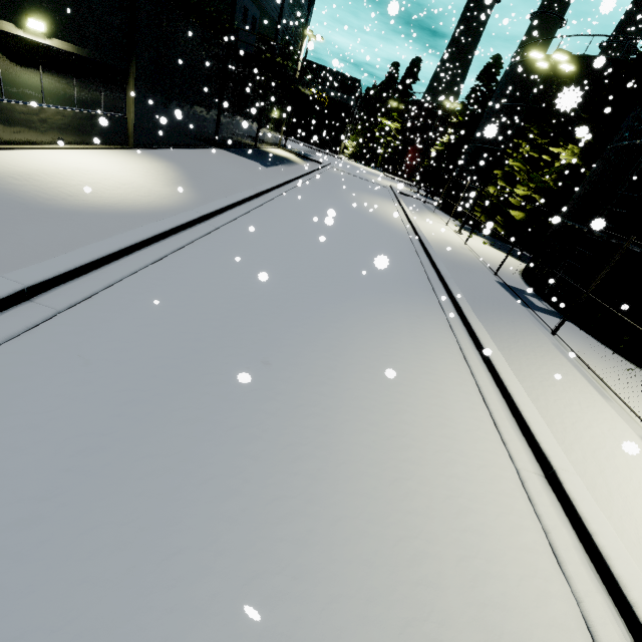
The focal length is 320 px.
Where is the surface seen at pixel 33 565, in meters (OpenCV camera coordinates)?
(-1.97, 1.67, 2.20)

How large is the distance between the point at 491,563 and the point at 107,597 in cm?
338

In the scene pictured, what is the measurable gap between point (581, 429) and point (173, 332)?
7.31 metres

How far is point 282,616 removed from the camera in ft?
7.79

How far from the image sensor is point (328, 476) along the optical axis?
11.4ft

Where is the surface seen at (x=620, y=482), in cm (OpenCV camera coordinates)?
(467, 251, 500)

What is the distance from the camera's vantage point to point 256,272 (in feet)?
23.5

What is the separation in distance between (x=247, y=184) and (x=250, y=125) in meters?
12.2

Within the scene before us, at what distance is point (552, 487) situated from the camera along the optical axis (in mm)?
4289

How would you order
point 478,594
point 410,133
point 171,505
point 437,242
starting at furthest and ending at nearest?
point 410,133, point 437,242, point 478,594, point 171,505

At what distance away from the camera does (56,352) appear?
12.1ft

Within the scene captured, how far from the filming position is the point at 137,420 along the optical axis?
3.32 metres

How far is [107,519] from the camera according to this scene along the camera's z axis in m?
2.54

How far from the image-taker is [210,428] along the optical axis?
3.49m

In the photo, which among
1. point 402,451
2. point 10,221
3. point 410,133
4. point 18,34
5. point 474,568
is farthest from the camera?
point 410,133

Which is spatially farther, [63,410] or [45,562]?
[63,410]

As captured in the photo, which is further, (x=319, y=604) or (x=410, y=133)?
(x=410, y=133)

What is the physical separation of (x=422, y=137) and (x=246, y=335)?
62092 millimetres

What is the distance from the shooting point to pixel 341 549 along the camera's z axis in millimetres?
2900

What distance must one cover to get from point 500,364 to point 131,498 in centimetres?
641

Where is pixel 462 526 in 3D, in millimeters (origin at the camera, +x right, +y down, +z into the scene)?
(1537, 2222, 3477)

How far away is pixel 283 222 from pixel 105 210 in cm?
522

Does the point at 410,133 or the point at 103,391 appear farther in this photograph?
the point at 410,133
